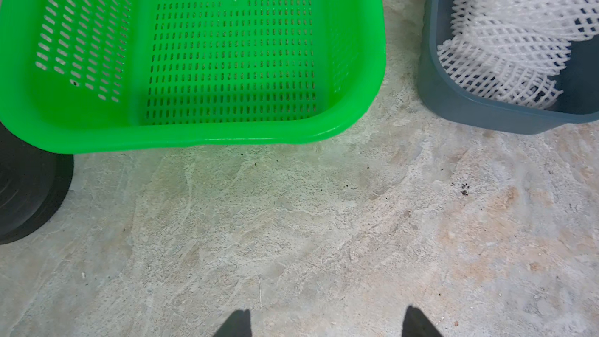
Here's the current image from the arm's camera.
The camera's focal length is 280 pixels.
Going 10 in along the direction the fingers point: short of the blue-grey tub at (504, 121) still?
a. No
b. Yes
a.
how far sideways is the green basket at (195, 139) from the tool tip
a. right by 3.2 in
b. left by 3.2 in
b.
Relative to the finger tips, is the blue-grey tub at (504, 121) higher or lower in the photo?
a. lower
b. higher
b.
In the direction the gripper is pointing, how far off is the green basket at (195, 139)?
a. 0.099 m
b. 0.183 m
a.
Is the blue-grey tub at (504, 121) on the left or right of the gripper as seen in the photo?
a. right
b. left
a.
